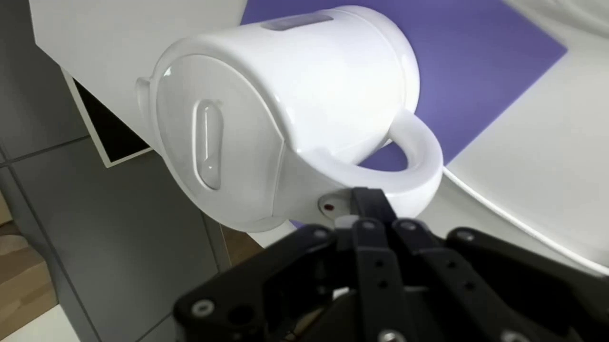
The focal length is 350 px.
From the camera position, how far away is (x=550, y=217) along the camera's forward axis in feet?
0.95

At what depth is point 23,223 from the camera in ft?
3.70

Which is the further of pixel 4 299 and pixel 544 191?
pixel 4 299

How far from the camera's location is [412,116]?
26.2 centimetres

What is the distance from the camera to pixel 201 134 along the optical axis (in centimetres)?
20.5

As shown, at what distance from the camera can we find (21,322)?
1152mm

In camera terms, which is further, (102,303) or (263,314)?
(102,303)

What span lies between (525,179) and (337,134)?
18.8 centimetres

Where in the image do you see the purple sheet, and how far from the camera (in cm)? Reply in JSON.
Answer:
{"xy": [481, 76], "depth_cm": 27.6}

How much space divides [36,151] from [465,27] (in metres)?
1.31

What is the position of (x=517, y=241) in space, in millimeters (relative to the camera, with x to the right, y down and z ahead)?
(189, 62, 314)

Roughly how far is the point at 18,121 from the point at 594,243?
4.560 ft

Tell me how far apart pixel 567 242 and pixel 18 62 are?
1377 mm

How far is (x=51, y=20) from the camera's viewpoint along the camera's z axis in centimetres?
59.9

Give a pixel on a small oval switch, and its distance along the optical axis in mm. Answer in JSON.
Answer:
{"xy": [331, 206], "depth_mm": 175}

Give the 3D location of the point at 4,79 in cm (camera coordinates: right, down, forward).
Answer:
(-89.0, -27.6, 102.9)

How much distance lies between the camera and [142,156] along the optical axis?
1420 mm

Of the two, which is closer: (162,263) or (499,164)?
(499,164)

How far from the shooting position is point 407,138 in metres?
0.25
